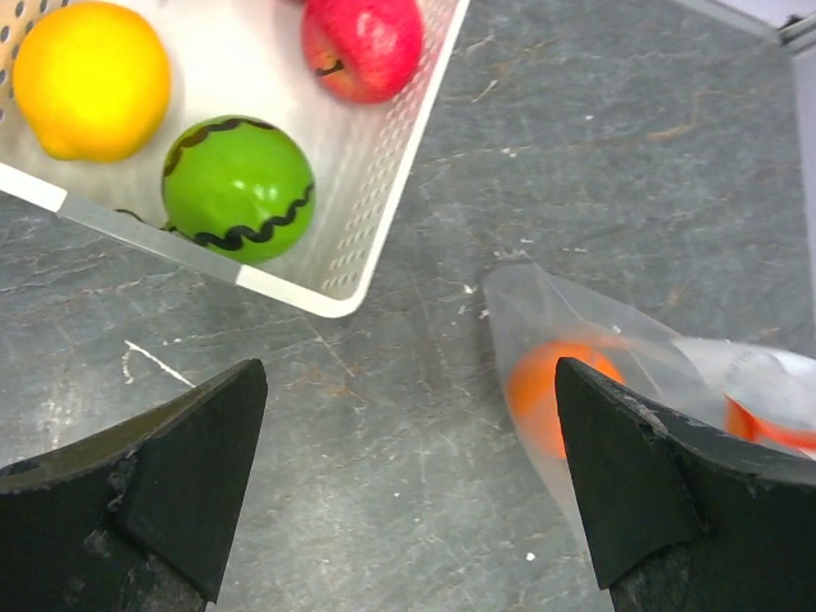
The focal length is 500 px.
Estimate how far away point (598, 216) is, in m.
0.470
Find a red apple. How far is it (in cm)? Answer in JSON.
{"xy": [361, 43], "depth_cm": 30.3}
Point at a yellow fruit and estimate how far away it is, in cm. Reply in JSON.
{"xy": [92, 82], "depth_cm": 23.8}
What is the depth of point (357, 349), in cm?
35.5
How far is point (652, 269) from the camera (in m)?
0.496
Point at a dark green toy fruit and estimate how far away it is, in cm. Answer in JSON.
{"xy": [239, 179], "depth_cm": 25.2}
